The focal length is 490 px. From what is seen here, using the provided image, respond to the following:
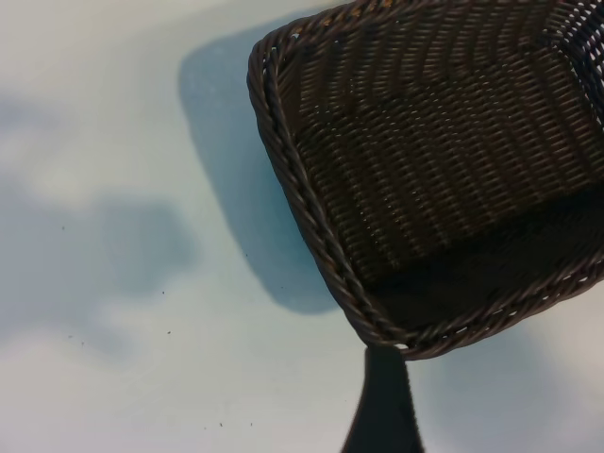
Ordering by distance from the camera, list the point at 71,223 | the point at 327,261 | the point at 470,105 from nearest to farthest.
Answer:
the point at 327,261 → the point at 71,223 → the point at 470,105

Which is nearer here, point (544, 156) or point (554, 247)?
point (554, 247)

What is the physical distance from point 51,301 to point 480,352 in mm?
311

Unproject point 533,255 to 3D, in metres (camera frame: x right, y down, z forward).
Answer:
(0.153, 0.028, 0.334)

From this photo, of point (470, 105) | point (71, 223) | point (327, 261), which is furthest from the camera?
point (470, 105)

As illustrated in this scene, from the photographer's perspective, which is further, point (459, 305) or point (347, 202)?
point (347, 202)

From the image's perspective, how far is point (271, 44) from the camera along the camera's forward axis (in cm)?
29.0

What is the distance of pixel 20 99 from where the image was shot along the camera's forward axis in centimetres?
35.4

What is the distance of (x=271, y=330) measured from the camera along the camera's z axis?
0.350 metres

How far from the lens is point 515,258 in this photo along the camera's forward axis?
33.9 centimetres

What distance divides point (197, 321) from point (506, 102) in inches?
12.14

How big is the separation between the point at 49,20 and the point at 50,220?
0.511 feet

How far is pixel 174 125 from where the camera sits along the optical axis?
373mm

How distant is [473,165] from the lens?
399 millimetres

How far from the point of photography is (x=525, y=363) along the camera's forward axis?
1.258 feet

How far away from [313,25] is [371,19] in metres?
0.039

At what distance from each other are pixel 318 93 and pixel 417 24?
0.083 metres

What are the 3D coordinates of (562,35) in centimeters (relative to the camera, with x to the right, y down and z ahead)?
(22.6, -15.8, 43.7)

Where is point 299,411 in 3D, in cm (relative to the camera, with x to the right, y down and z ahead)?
(-0.6, 13.7, 34.0)

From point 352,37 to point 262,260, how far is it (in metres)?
0.167

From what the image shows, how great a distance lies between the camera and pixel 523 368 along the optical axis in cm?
38.3

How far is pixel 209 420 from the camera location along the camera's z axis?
1.074 ft
